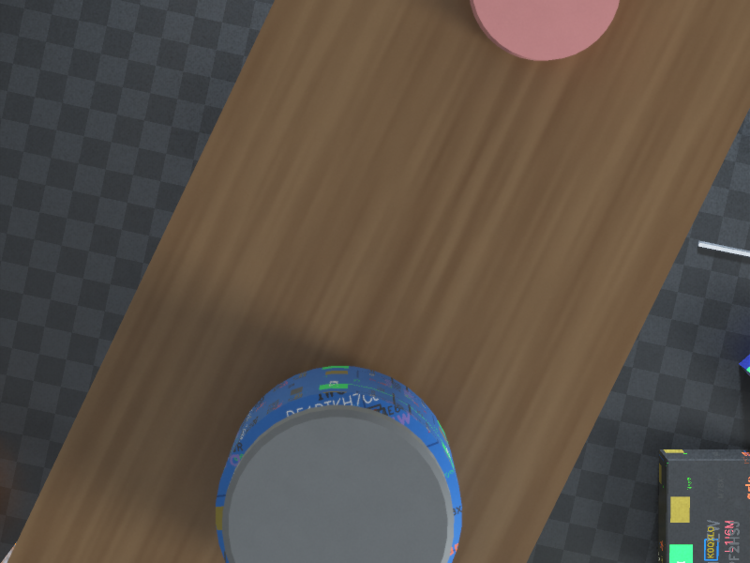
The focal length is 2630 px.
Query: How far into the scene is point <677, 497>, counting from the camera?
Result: 1.39 meters
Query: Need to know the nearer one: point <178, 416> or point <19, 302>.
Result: point <178, 416>
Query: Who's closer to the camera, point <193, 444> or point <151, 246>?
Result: point <193, 444>
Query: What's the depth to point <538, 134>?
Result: 0.87 meters
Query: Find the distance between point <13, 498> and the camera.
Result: 1.42 meters
